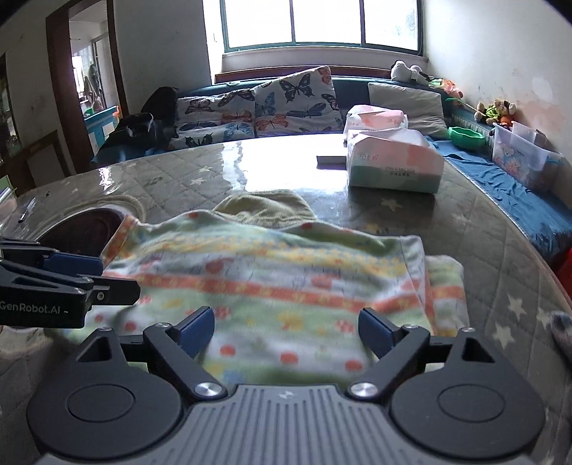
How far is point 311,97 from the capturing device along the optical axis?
5.250ft

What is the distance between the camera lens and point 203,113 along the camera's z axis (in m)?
1.63

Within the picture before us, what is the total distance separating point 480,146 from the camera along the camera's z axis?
4.197ft

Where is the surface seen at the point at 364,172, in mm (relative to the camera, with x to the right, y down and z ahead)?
(95, -91, 302)

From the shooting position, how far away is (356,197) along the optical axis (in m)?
0.30

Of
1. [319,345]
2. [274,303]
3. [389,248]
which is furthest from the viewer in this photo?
[389,248]

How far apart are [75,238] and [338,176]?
38.9 centimetres

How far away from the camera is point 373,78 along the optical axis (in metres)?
1.70

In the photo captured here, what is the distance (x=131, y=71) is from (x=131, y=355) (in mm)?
2419

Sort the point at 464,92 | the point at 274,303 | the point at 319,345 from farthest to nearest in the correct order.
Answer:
the point at 464,92 → the point at 274,303 → the point at 319,345

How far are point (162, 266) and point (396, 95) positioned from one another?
6.479ft

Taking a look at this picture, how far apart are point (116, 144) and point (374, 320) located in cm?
165.9

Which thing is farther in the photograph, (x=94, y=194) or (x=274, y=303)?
(x=94, y=194)

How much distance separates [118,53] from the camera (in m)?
1.42

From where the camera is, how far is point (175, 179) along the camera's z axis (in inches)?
15.30

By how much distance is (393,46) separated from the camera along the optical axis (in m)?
2.00

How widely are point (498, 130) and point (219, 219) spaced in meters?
1.68

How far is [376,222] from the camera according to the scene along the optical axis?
264mm

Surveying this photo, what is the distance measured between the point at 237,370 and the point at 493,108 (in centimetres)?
206.8

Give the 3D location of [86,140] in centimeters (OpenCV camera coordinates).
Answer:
(-209.3, -113.0, 203.0)

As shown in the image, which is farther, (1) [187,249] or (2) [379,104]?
(2) [379,104]

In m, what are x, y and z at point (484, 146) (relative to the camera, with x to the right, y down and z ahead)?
(1.296, -0.663, 1.278)

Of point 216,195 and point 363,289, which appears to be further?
point 216,195
